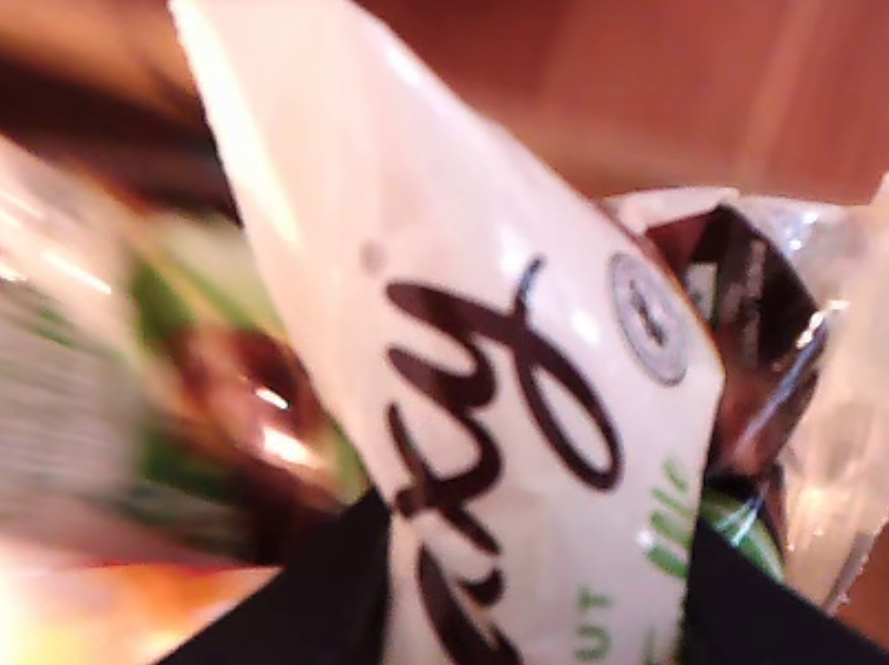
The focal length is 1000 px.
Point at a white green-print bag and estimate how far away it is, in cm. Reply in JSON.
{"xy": [487, 460], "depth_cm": 8.3}
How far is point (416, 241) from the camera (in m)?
0.09
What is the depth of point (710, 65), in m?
0.22
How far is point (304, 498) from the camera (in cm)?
17.5
